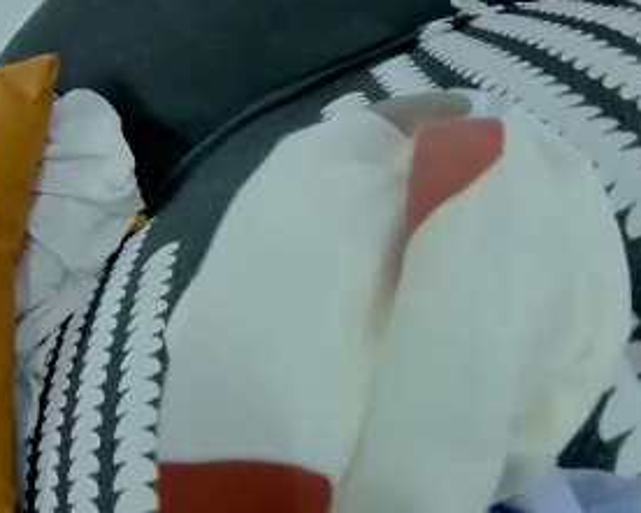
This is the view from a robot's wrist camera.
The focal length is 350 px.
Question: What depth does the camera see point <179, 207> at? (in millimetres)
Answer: around 358 millimetres

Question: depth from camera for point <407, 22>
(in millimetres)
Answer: around 348 millimetres

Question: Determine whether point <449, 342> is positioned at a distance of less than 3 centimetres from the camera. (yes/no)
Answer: no

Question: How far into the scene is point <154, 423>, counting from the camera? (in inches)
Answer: around 7.5 inches

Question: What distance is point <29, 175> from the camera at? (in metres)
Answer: around 0.295 metres

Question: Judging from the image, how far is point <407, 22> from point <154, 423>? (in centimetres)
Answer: around 43.5 centimetres

